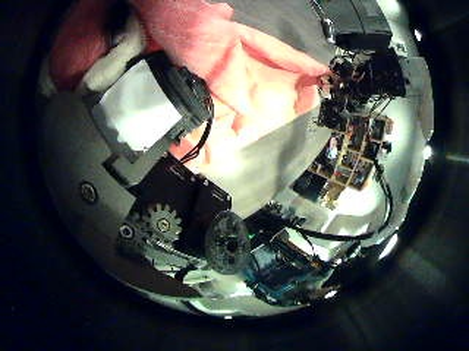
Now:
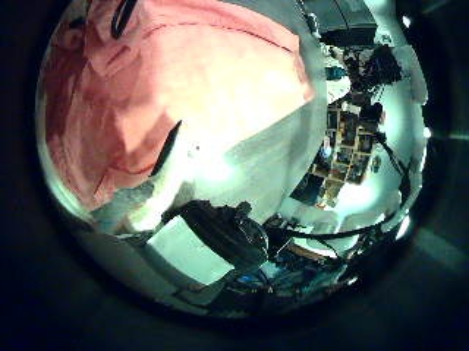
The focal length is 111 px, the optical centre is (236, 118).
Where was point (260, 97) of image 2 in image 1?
[270, 102]
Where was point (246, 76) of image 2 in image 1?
[262, 88]
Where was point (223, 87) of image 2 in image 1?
[246, 96]
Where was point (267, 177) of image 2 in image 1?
[270, 164]
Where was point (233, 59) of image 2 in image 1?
[254, 75]
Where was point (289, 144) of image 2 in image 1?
[291, 139]
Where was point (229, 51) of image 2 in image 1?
[251, 70]
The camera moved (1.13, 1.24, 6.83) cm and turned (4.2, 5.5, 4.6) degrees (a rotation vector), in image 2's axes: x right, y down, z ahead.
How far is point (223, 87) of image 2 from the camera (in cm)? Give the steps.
Match in image 1: (246, 96)
Lens distortion: small
Without the rotation = (246, 96) rotated by (-4.2, -5.5, -4.6) degrees = (234, 104)
Disparity in y = 104 − 87 = 17 px
Pixels from centre = 104 − 118 = -14 px
Depth = (focal length × move down − pixels from centre × move ahead) / disparity = (111 × 1.24 − (-14) × 6.83) / 17 = (137.64 − (-95.62)) / 17 = 233.26 / 17 = 13.7 cm
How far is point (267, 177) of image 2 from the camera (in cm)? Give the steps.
Match in image 1: (270, 164)
Lens distortion: too large to triangulate
Depth ≈ 22.4 cm
